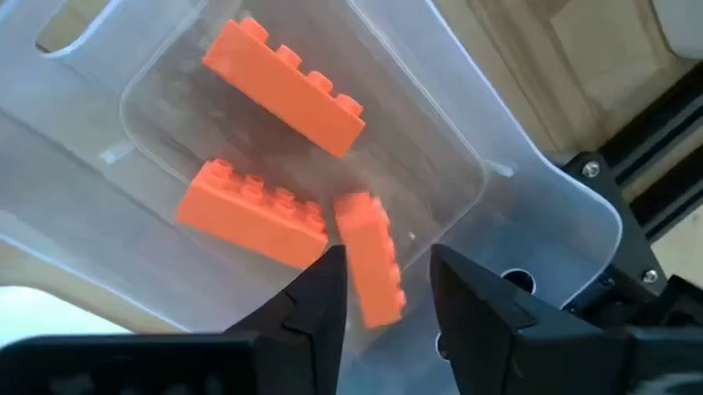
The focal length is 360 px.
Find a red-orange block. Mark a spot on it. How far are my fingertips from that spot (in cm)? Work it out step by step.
Where the fingertips would meet: at (393, 258), depth: about 10.9 cm
Red-orange block: at (368, 258), depth: about 16.7 cm
Ahead = object depth - fingertip depth = 16.7 - 10.9 = 5.8 cm
Right of the fingertips: about -0.6 cm
Down from the fingertips: about 1.0 cm
Straight-line distance = sqrt(ahead^2 + right^2 + down^2) = sqrt(5.8^2 + (-0.6)^2 + 1.0^2) = 5.9 cm
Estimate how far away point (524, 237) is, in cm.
20.6
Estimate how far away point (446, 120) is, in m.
0.197
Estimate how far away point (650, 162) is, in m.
0.212
